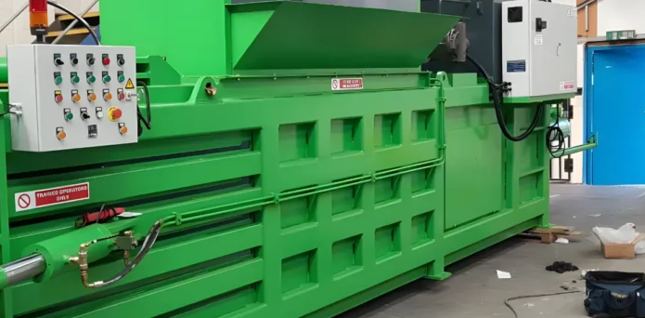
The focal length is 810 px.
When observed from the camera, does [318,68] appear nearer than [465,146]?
Yes

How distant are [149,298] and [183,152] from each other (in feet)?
1.88

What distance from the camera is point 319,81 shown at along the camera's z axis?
3.97 m

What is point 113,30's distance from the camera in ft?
12.7

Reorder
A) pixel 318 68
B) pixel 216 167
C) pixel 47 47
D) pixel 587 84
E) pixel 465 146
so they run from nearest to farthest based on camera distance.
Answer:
1. pixel 47 47
2. pixel 216 167
3. pixel 318 68
4. pixel 465 146
5. pixel 587 84

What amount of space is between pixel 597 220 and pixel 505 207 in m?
1.65

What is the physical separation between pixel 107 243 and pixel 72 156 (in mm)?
315

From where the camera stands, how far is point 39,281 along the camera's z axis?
2437mm

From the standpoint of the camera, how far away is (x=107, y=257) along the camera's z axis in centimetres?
282

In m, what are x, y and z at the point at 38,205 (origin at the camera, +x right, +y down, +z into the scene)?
(-0.92, 0.15, 2.58)

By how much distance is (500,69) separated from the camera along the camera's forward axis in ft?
18.8

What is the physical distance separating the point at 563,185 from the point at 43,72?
27.4ft

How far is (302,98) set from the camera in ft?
12.4

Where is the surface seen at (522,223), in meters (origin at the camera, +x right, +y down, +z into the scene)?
(1.55, 0.50, 6.46)

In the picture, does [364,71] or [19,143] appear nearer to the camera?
[19,143]

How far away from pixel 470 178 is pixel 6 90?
11.6 ft

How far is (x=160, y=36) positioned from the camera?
3.67 m

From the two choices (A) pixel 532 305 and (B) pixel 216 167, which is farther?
(A) pixel 532 305

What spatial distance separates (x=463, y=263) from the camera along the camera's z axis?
5.72 m

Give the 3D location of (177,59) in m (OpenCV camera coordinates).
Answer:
(-0.65, -0.45, 3.61)

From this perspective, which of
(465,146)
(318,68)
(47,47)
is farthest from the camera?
(465,146)

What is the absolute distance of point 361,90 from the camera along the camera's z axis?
14.0 feet

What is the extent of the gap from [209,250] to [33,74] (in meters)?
1.15
